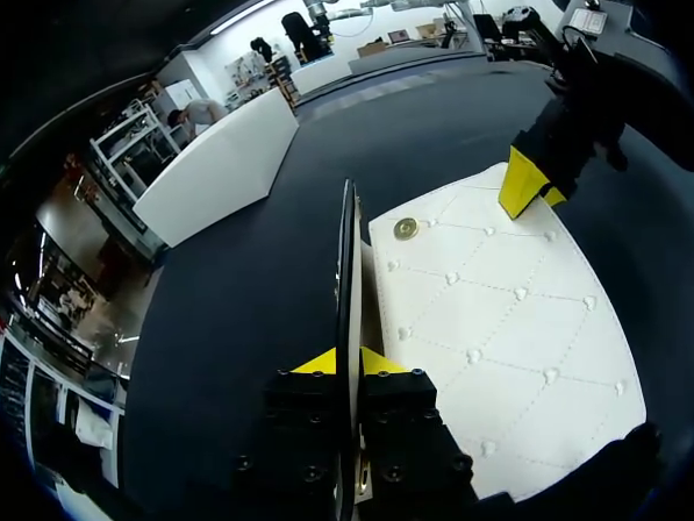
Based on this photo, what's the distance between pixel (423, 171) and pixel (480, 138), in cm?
roughly 12.1 cm
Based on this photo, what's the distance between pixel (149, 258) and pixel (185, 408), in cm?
roughly 358.3 cm
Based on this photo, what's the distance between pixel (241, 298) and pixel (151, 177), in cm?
roughly 361.7 cm
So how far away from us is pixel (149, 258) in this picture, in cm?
roughly 265.2 cm
